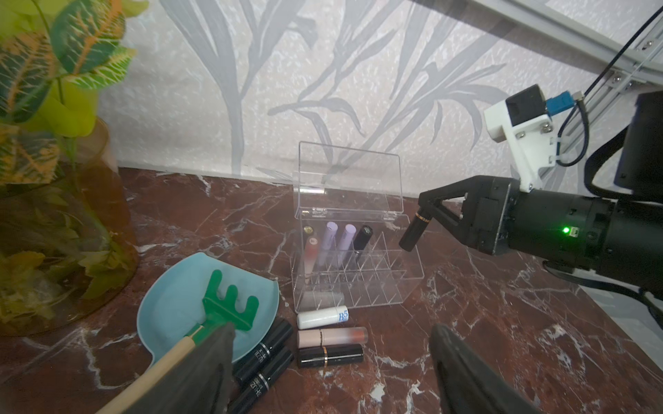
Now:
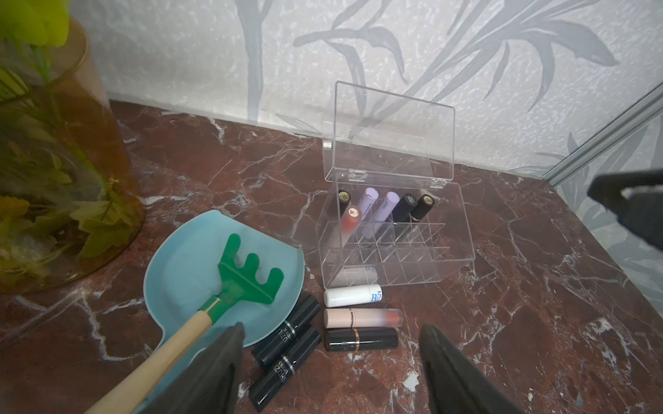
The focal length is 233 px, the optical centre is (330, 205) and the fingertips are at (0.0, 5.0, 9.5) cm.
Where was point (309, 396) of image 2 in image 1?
[282, 410]
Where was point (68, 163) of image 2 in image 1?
[76, 221]
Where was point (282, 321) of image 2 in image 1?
[258, 342]
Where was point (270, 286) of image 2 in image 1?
[247, 313]
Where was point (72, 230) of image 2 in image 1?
[79, 276]
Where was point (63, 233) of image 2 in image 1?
[67, 281]
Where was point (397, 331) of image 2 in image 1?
[363, 347]
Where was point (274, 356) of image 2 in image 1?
[250, 374]
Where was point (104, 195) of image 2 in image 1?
[105, 245]
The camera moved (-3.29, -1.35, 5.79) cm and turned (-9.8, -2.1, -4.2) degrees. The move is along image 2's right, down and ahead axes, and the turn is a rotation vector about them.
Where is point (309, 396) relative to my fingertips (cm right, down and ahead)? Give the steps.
In image 1: (282, 410)
Lens distortion: small
With the camera's turn undone = (282, 410) rotated by (9.8, 2.1, 4.2) degrees = (284, 344)
Parallax in y = 344 - 396 = -52 px
Pixels from centre = 344 - 205 = 139 px
Depth = (focal length * move down - pixels from centre * move ahead) / parallax = (233 * (-1.35) - 139 * 5.79) / (-52) = (-314.55 - 804.81) / (-52) = -1119.36 / (-52) = 21.5 cm
Right of the camera: about -2.0 cm
Down from the camera: about 16.5 cm
From the fingertips = (right, down, depth) - fingertips = (-2.0, 16.5, 21.5) - (0.0, 5.0, 9.5) = (-2.0, 11.5, 12.0) cm
If I closed now, would that point be between the fingertips? no
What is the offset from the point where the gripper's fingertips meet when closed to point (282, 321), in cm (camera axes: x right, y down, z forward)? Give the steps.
In image 1: (258, 342)
Lens distortion: small
With the camera's turn undone = (258, 342) rotated by (9.8, 2.1, 4.2) degrees = (265, 287)
Parallax in y = 287 - 321 = -34 px
Pixels from centre = 287 - 205 = 82 px
Depth = (focal length * move down - pixels from centre * move ahead) / parallax = (233 * (-1.35) - 82 * 5.79) / (-34) = (-314.55 - 474.78) / (-34) = -789.33 / (-34) = 23.2 cm
Right of the camera: about -4.7 cm
Down from the camera: about 10.8 cm
From the fingertips = (right, down, depth) - fingertips = (-4.7, 10.8, 23.2) - (0.0, 5.0, 9.5) = (-4.7, 5.8, 13.7) cm
If I closed now, would that point be between the fingertips? no
